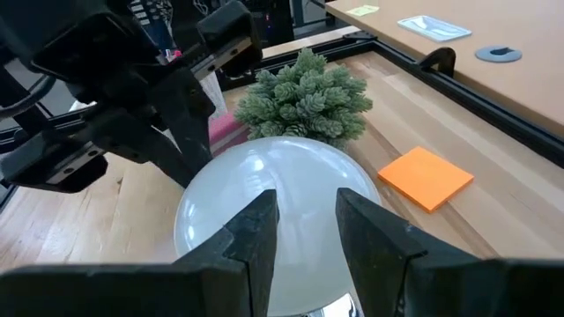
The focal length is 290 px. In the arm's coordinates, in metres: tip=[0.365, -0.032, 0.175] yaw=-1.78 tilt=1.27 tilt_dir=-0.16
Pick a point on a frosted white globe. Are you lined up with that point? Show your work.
Frosted white globe: pixel (296, 165)
Where the gripper would land, going straight down: (317, 246)
Error right in the picture ≈ -0.006 m
Error up in the picture ≈ 0.040 m
Picture right, in the arm's axes = (cos(yaw), sin(yaw)) = (cos(-1.78), sin(-1.78)) = (-0.208, -0.978)
Picture up, in the arm's axes = (-sin(yaw), cos(yaw)) = (0.978, -0.208)
Move = error right × picture right + error up × picture up = -0.006 × (-0.208, -0.978) + 0.040 × (0.978, -0.208) = (0.040, -0.002) m
New position = tip + move = (0.365, -0.032) + (0.040, -0.002) = (0.405, -0.034) m
Distance to move = √(0.040² + (-0.002)²) = 0.040 m
Lined up (within 0.02 m)? 0.040 ≥ 0.02, so no
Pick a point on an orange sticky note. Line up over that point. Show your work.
Orange sticky note: pixel (419, 174)
Where the gripper would land, going straight down: (317, 246)
Error right in the picture ≈ 0.124 m
Error up in the picture ≈ 0.179 m
Picture right, in the arm's axes = (cos(yaw), sin(yaw)) = (cos(-1.78), sin(-1.78)) = (-0.208, -0.978)
Picture up, in the arm's axes = (-sin(yaw), cos(yaw)) = (0.978, -0.208)
Move = error right × picture right + error up × picture up = 0.124 × (-0.208, -0.978) + 0.179 × (0.978, -0.208) = (0.149, -0.159) m
New position = tip + move = (0.365, -0.032) + (0.149, -0.159) = (0.514, -0.191) m
Distance to move = √(0.149² + (-0.159)²) = 0.218 m
Lined up before the move (within 0.02 m)? 0.218 ≥ 0.02, so no
